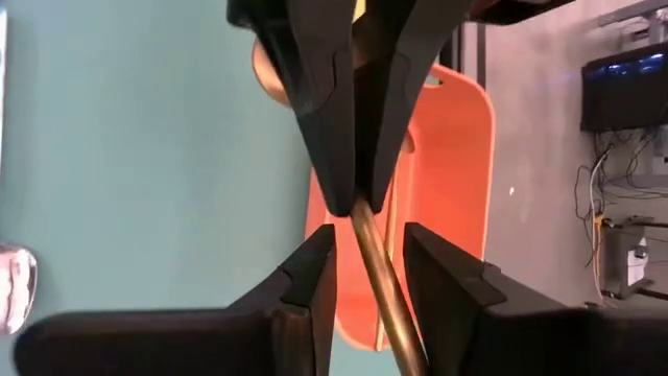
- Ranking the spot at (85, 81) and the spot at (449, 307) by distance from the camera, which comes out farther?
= spot at (85, 81)
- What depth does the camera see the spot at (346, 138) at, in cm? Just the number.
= 10.3
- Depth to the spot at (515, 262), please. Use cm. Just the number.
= 191.8
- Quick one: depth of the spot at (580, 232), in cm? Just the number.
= 232.0
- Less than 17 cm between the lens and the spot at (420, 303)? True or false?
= true
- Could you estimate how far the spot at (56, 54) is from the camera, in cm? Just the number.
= 19.8
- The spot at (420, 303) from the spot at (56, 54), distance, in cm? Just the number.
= 24.1
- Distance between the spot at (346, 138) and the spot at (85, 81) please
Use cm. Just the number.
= 19.2
